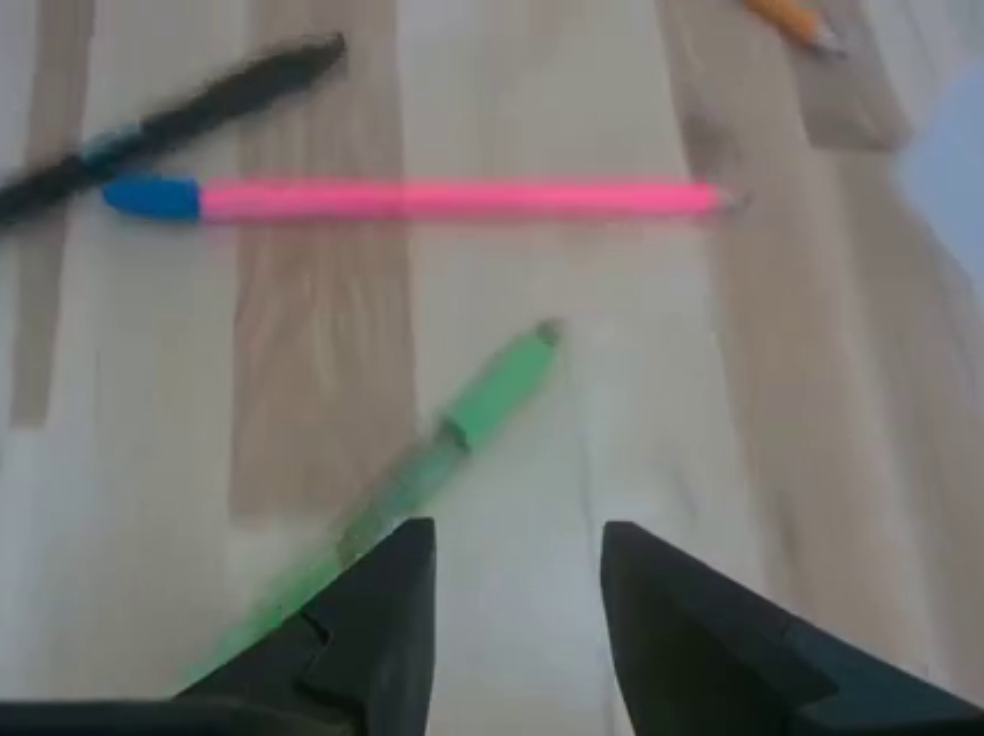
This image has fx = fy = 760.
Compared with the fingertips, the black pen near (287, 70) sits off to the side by 0.058 meters left.
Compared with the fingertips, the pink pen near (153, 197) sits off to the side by 0.088 meters left.
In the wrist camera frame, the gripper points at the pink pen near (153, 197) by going up.
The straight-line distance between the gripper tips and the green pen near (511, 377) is 0.088 meters.
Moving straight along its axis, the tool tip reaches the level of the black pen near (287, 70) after 0.142 meters.
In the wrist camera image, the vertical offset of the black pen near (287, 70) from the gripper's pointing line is 0.075 meters up.
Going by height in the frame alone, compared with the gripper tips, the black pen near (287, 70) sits higher.
